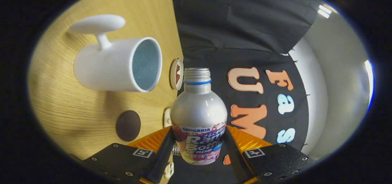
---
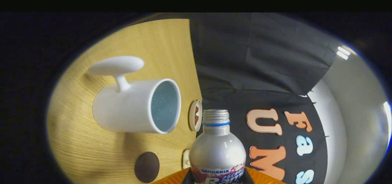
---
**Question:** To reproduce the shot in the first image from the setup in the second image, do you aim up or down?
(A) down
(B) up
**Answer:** (A)

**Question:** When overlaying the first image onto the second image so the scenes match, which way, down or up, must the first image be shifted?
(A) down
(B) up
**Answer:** (A)

